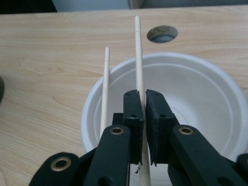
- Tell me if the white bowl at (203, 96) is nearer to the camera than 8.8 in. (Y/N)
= Y
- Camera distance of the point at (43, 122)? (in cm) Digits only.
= 21.2
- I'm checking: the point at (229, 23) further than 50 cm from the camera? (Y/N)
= N
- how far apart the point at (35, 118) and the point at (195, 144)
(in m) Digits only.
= 0.211
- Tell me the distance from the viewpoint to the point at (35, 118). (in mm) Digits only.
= 218
